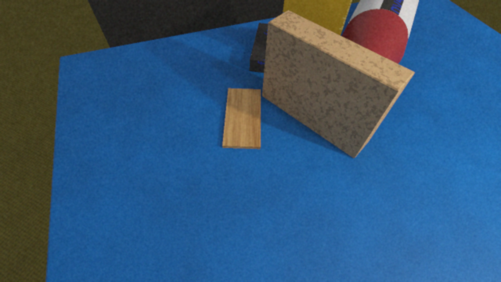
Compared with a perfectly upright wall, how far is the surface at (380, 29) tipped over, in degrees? 65
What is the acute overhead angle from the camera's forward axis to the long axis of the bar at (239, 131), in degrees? 1
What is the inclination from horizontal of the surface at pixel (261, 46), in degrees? 0
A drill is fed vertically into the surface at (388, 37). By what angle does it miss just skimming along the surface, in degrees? 55
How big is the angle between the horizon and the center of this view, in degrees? 55
